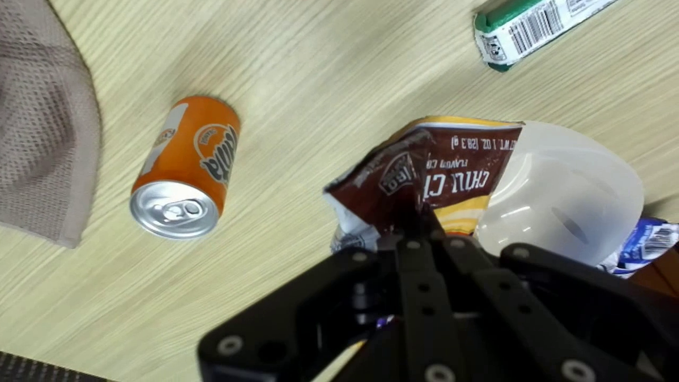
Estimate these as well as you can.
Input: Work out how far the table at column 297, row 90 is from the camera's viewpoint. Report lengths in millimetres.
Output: That's 310 millimetres.
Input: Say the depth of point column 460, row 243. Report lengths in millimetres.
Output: Around 126 millimetres.
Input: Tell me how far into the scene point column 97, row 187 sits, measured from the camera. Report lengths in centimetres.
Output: It's roughly 36 centimetres from the lens.
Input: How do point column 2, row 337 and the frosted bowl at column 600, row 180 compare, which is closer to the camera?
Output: Pretty sure it's the frosted bowl at column 600, row 180.
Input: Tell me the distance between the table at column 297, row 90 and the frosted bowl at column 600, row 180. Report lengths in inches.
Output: ~10 inches
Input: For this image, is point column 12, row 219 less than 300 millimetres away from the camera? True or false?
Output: False
